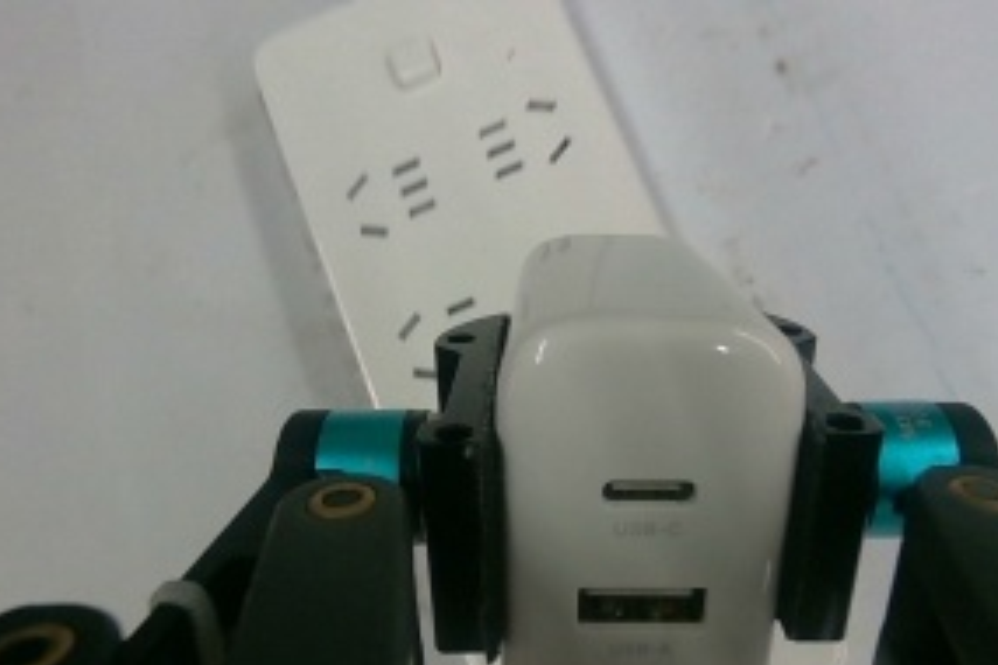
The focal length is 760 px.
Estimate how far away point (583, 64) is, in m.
0.198
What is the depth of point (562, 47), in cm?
19.9
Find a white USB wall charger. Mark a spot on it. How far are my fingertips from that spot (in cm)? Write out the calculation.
Where the fingertips would meet: at (615, 478), depth ≈ 11.2 cm
White USB wall charger: at (653, 376), depth ≈ 8.2 cm
Ahead = object depth - fingertip depth = 8.2 - 11.2 = -3.0 cm
Right of the fingertips ≈ 0.2 cm
Down from the fingertips ≈ -1.3 cm
Total distance = √(ahead² + right² + down²) = √((-3.0)² + 0.2² + (-1.3)²) = 3.3 cm
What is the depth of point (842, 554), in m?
0.089
